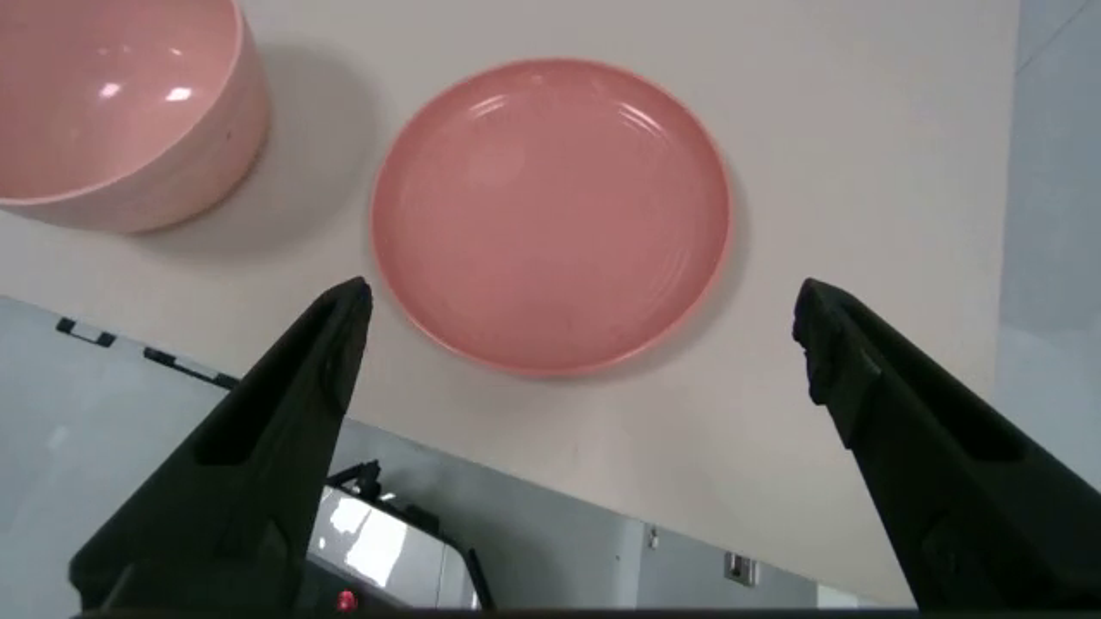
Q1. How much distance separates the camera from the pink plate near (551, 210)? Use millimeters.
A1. 291 millimeters

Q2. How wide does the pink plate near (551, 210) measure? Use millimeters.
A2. 170 millimeters

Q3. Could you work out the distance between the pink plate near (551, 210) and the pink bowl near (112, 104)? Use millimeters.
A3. 254 millimeters

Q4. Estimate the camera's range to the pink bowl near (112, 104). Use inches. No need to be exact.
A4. 12 inches

